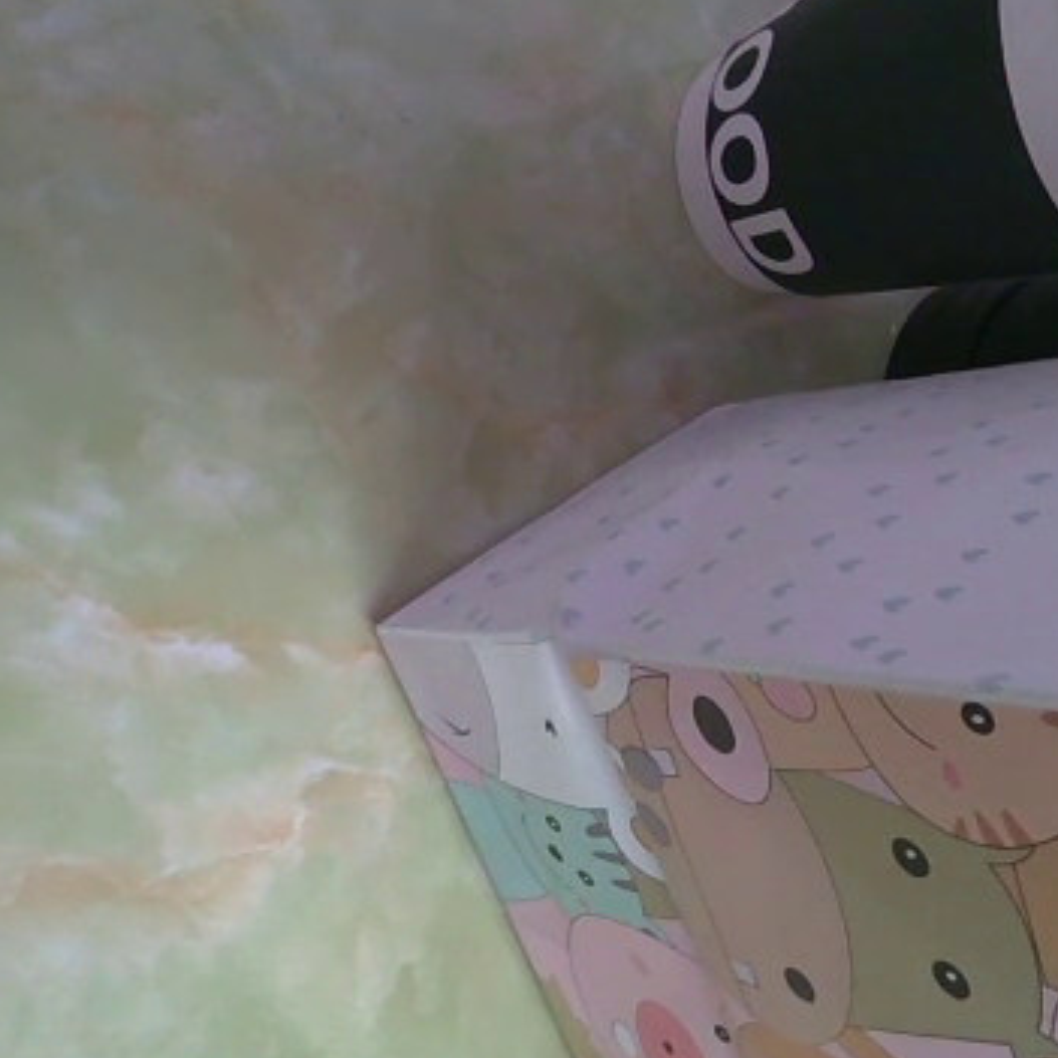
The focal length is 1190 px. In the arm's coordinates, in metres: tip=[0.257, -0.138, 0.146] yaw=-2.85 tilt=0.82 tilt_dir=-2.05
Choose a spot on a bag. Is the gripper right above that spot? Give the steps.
Bag: pixel (854, 987)
Going straight down, the gripper lands at: (69, 759)
Offset right in the image ~ 0.083 m
Offset up in the image ~ -0.028 m
Image right, in the arm's axes = (cos(yaw), sin(yaw)) = (cos(-2.85), sin(-2.85)) = (-0.958, -0.287)
Image up, in the arm's axes = (-sin(yaw), cos(yaw)) = (0.287, -0.958)
Move = offset right * image right + offset up * image up = 0.083 * (-0.958, -0.287) + (-0.028) * (0.287, -0.958) = (-0.088, 0.003) m
New position = tip + move = (0.257, -0.138) + (-0.088, 0.003) = (0.169, -0.135) m
Length of the move = sqrt((-0.088)**2 + 0.003**2) = 0.088 m
Lined up (within 0.02 m)? 0.088 >= 0.02, so no
